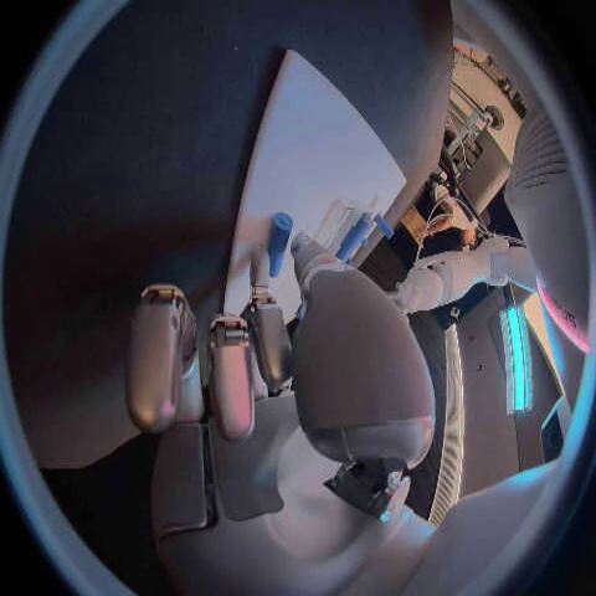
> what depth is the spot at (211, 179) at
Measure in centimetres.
6.7 centimeters
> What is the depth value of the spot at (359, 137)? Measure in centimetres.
10.9 centimeters
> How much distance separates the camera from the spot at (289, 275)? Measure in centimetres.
21.4 centimeters
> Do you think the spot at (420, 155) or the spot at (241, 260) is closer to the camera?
the spot at (241, 260)
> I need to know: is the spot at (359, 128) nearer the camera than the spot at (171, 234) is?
no
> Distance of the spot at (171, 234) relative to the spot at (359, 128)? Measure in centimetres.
14.5 centimeters
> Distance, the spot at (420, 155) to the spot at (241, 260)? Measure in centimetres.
39.8 centimeters
